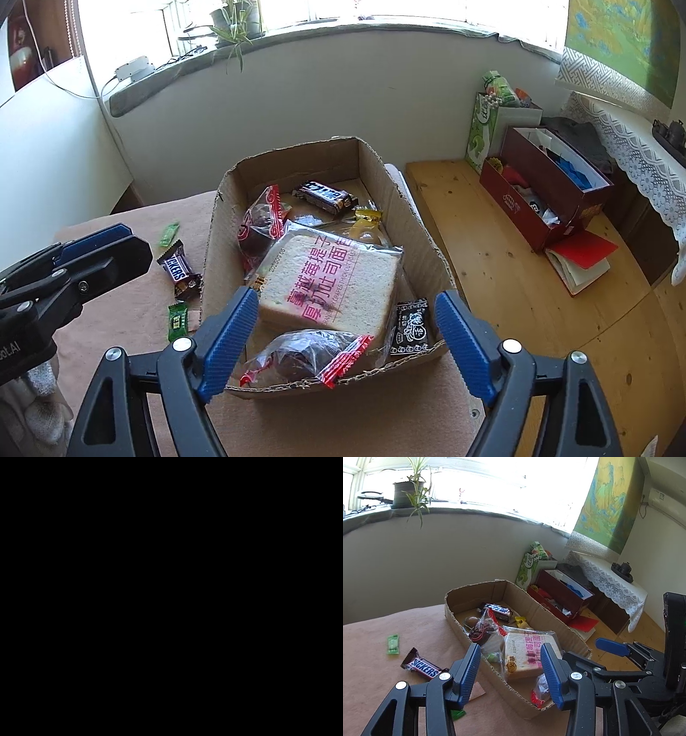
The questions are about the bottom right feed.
Using depth, how far is the cardboard box at (526, 606) from the bagged toast slice at (528, 656)? A rough figure will do. Reply in plain English. The distance separating the cardboard box at (526, 606) and the bagged toast slice at (528, 656) is roughly 141 millimeters.
Give an estimate of the distance between pixel (471, 726) and pixel (623, 550). A rough figure will do. Reply in plain English. Pixel (471, 726) and pixel (623, 550) sit about 2431 millimeters from each other.
Which lies at a shorter distance from the camera: the bagged toast slice at (528, 656) or pixel (623, 550)? Reply in plain English. Depth-wise, of the bagged toast slice at (528, 656) and pixel (623, 550), the nearer is the bagged toast slice at (528, 656).
What's the camera's distance to the cardboard box at (526, 606)? A rough figure will do. Reply in plain English. The camera sees the cardboard box at (526, 606) at a depth of 349 millimeters.
